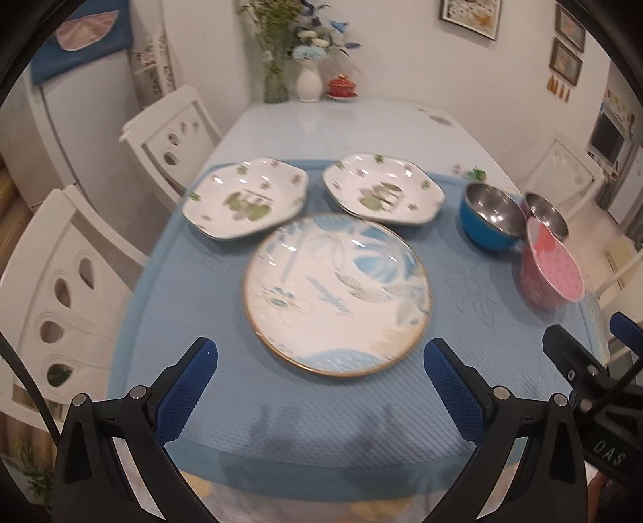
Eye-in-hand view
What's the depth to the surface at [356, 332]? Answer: Its depth is about 0.230 m.
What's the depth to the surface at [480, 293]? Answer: Its depth is about 0.257 m.
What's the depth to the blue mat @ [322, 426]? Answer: Its depth is about 0.179 m.
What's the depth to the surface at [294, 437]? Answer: Its depth is about 0.173 m.
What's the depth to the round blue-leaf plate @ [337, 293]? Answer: Its depth is about 0.257 m.
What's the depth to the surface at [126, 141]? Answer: Its depth is about 0.303 m.
